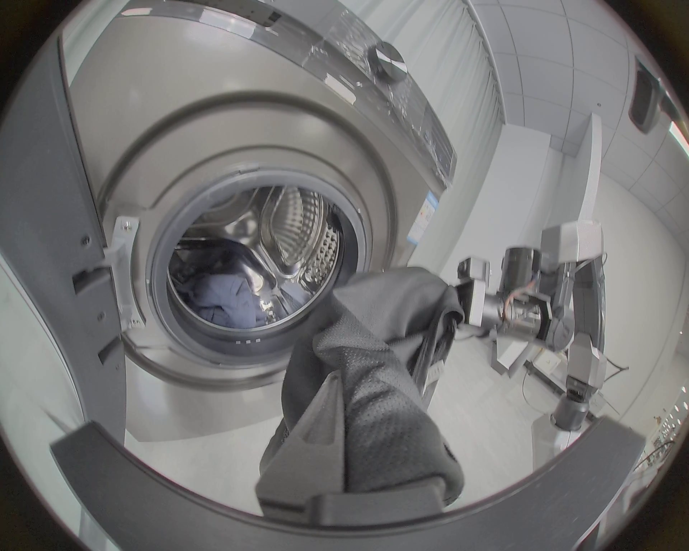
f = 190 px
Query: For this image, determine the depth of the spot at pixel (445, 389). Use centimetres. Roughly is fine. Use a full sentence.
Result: The depth of the spot at pixel (445, 389) is 91 cm.
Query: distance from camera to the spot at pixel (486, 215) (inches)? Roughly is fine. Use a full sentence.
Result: The camera is separated from the spot at pixel (486, 215) by 77 in.
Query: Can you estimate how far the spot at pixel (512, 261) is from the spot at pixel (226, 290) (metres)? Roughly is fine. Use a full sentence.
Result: The distance of the spot at pixel (226, 290) from the spot at pixel (512, 261) is about 0.49 m.
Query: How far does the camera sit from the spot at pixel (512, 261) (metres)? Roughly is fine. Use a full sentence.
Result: The camera sees the spot at pixel (512, 261) at a depth of 0.19 m.
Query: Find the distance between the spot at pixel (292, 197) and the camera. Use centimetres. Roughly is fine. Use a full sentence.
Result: The spot at pixel (292, 197) has a depth from the camera of 50 cm.
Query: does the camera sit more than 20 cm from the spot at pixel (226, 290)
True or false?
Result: true
